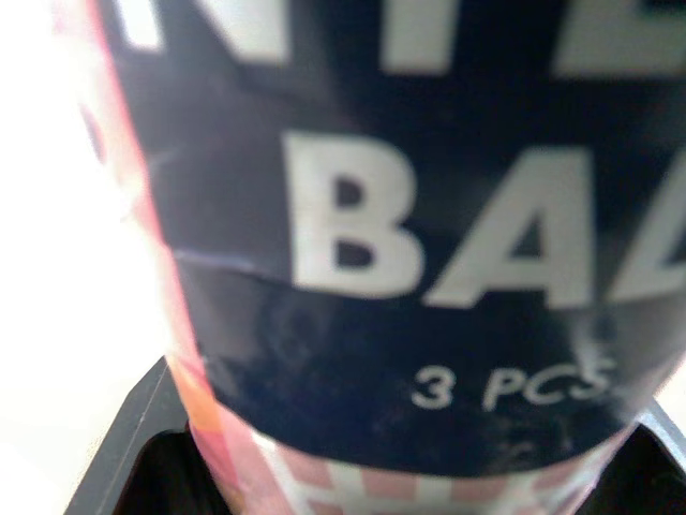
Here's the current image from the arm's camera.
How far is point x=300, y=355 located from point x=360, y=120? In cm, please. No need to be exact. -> About 3 cm.
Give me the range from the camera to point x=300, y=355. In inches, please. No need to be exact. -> About 2 in.
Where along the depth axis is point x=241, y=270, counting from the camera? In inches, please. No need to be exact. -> About 2 in.
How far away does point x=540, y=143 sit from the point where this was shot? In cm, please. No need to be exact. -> About 3 cm.
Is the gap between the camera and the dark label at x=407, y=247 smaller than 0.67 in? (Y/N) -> N.
